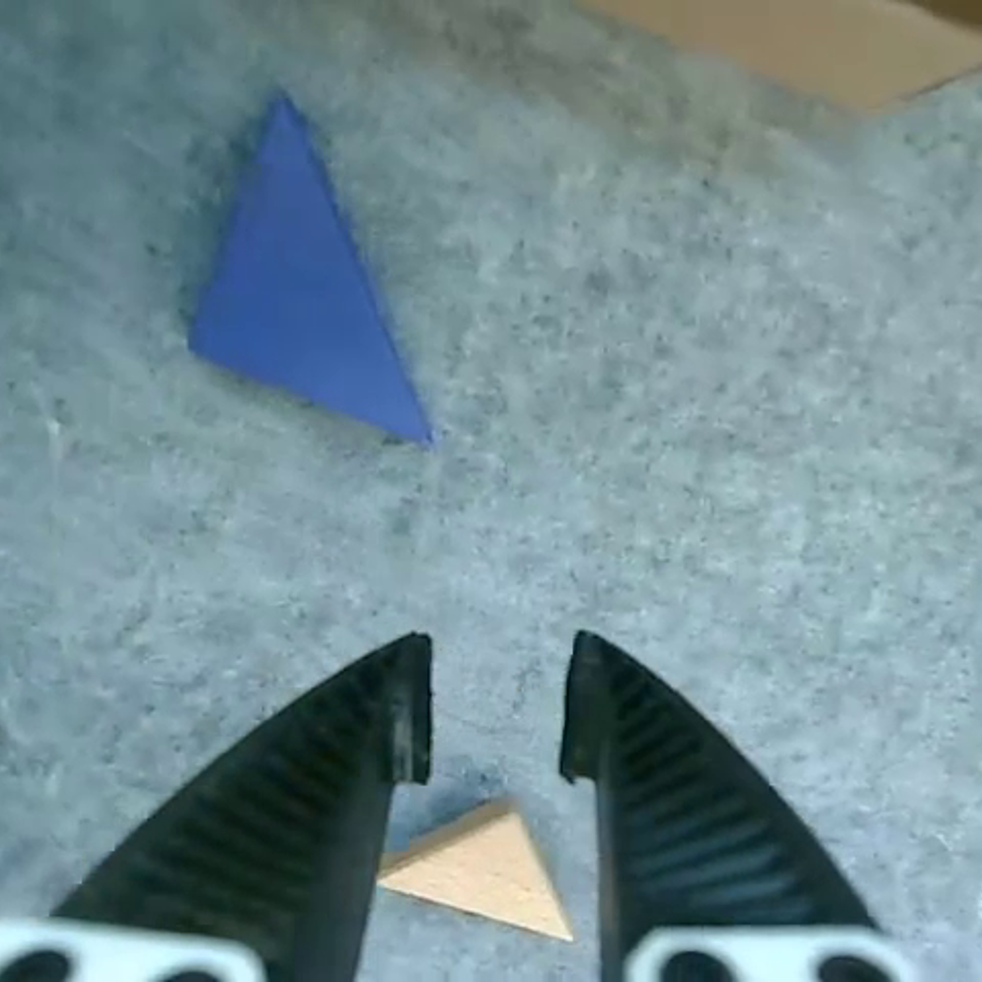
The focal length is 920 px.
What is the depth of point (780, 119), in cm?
18.2
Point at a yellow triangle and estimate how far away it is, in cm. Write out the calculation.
Pixel: (481, 864)
Opposite edges: (473, 914), (506, 800)
Size in the image = sqrt((506 - 473)^2 + (914 - 800)^2) = 119 px
True size ≈ 2.5 cm
Depth = focal length * true size / size in the image = 920 * 2.5 / 119 = 19.3 cm
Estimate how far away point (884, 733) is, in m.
0.209
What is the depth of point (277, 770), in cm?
9.8
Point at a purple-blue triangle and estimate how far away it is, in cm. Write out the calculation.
Pixel: (291, 318)
Opposite edges: (191, 336), (363, 265)
Size in the image = sqrt((363 - 191)^2 + (336 - 265)^2) = 186 px
True size ≈ 3.4 cm
Depth = focal length * true size / size in the image = 920 * 3.4 / 186 = 16.8 cm
